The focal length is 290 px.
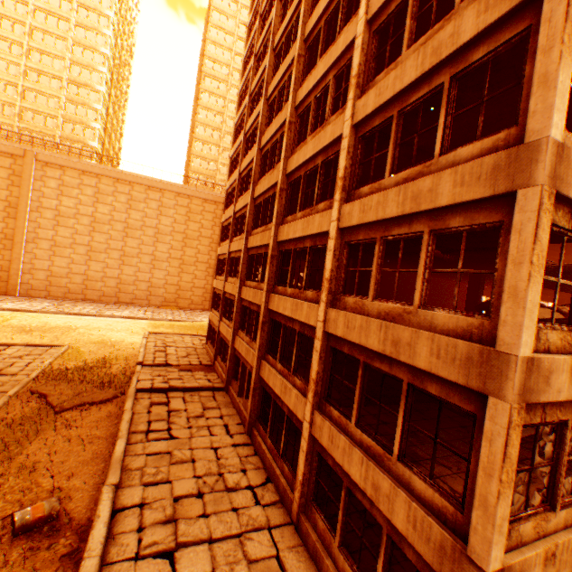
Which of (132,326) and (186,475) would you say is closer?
(186,475)

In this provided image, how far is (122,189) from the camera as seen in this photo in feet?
134

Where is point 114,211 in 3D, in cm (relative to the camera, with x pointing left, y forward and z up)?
(2407, 4051, 1038)

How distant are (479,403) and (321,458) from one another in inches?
226

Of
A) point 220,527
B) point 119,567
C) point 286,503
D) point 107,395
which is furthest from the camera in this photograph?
point 107,395

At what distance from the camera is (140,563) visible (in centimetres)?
685

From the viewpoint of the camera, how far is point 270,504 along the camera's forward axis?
915cm

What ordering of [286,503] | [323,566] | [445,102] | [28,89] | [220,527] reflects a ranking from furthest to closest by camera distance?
[28,89]
[286,503]
[220,527]
[323,566]
[445,102]

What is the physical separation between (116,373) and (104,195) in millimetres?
31637

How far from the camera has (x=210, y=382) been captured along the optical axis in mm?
18046

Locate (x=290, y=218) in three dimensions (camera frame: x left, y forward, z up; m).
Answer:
(-0.18, 12.17, 2.85)

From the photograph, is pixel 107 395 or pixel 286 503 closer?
pixel 286 503

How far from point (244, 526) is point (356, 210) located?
9.32m

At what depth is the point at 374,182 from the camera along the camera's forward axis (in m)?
7.36

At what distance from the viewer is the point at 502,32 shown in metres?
4.77

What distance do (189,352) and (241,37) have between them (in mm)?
60801

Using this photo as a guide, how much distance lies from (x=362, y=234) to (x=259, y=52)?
841 inches

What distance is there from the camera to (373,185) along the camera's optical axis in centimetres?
738

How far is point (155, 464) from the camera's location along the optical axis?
1026 centimetres

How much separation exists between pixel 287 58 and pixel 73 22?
5312 centimetres

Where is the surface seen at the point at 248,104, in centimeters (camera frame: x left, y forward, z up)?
(291, 2204, 1386)

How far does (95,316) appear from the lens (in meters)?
31.7

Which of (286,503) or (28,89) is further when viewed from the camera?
(28,89)
